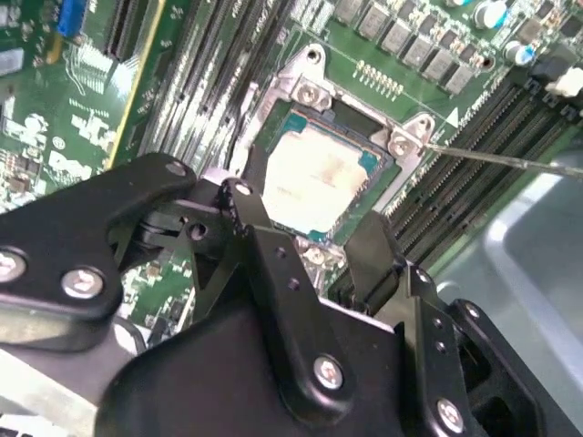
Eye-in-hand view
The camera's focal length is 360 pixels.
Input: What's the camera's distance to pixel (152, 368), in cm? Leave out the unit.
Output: 5.7
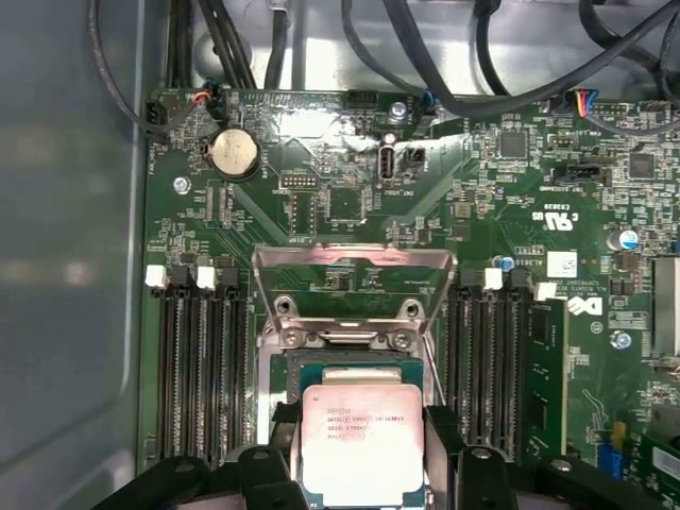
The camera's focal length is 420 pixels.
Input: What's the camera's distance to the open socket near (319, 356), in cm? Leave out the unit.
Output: 15.2
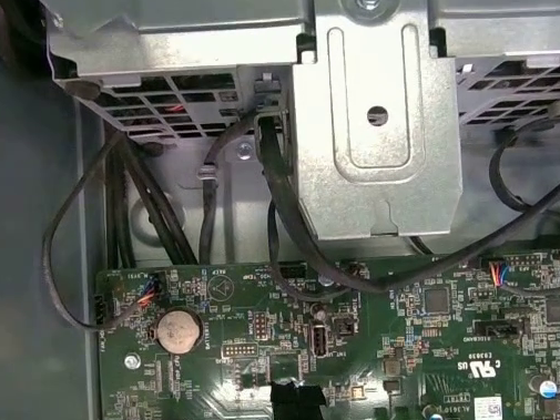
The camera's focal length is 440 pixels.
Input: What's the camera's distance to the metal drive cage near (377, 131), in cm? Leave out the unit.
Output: 13.2
